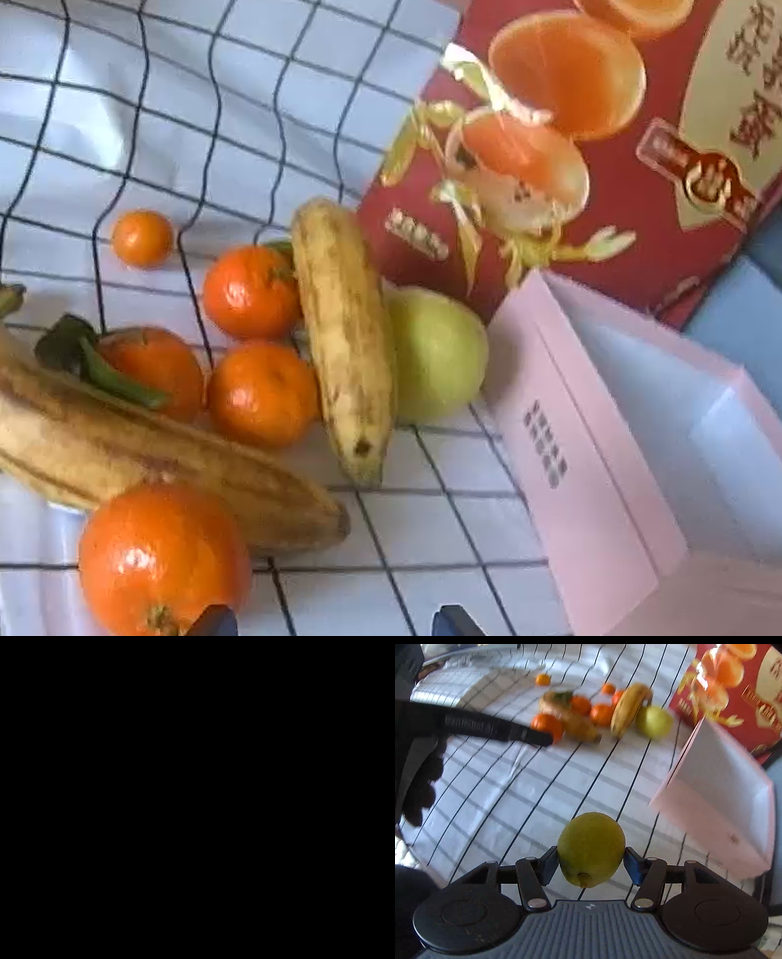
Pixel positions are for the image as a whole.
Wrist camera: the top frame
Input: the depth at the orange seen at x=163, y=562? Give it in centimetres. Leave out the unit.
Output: 16.9
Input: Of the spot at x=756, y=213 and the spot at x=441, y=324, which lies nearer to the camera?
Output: spot at x=441, y=324
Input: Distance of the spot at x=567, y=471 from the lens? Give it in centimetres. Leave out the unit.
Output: 31.8
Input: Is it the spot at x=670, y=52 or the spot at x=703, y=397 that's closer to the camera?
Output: spot at x=670, y=52
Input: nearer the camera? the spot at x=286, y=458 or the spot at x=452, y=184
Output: spot at x=286, y=458
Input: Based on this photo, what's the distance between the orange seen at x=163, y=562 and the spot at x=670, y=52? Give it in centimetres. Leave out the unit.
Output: 37.5
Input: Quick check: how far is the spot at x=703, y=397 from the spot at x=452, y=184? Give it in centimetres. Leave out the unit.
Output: 22.3
